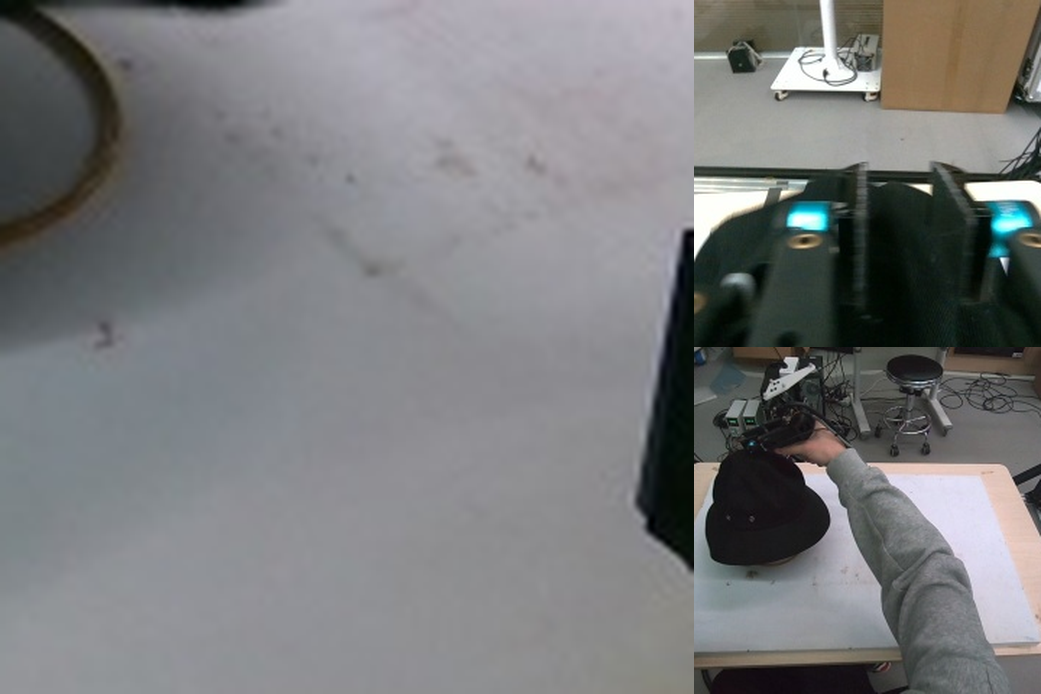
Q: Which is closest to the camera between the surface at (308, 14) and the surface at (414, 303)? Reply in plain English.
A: The surface at (414, 303) is the nearer one.
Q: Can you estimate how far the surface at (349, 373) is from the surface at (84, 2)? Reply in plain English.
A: Around 160 mm, point to point.
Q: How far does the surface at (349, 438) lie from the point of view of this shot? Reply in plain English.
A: 342 mm, roughly.
